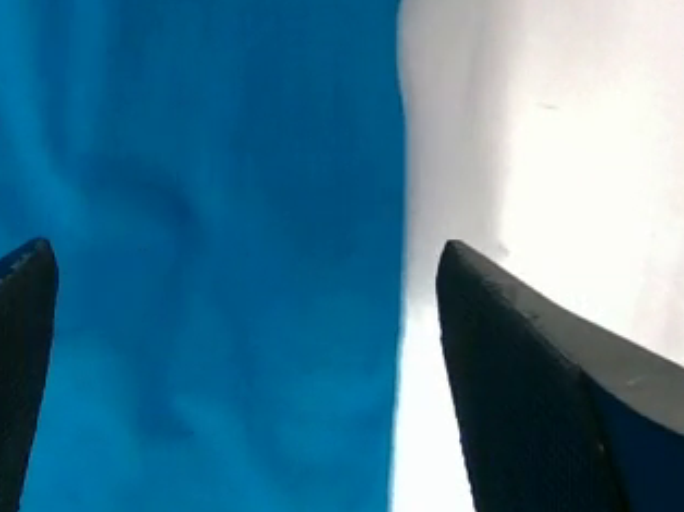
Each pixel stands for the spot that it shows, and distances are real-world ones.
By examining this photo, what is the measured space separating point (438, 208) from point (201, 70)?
5.6cm

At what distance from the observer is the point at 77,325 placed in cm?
18.4

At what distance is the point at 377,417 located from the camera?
190 mm

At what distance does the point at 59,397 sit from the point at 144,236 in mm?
43

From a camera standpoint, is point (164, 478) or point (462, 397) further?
point (164, 478)

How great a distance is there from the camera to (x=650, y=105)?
6.74 inches

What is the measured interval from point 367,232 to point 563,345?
0.08 metres

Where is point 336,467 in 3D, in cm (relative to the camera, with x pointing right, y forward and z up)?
(-0.2, 19.4, -4.6)

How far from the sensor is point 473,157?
0.17 m

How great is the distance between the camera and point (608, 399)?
0.285 feet

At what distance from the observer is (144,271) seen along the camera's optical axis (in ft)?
0.59

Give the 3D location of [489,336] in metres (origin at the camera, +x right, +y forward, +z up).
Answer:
(0.020, 0.122, -0.011)

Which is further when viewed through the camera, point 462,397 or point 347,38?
point 347,38

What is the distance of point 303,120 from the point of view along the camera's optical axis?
0.17 meters

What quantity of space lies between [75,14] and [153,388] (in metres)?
0.08

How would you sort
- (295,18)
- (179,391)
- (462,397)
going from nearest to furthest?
1. (462,397)
2. (295,18)
3. (179,391)

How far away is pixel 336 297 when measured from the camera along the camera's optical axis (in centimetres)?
18.2

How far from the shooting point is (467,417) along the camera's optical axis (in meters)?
0.14

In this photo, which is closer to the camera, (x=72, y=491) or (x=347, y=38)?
(x=347, y=38)

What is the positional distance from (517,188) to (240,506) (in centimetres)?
9.3

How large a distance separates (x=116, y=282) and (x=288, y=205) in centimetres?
4.1

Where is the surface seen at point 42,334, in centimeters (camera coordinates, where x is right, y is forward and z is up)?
(-4.9, 13.8, -1.3)

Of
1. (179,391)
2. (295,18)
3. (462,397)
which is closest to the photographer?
(462,397)
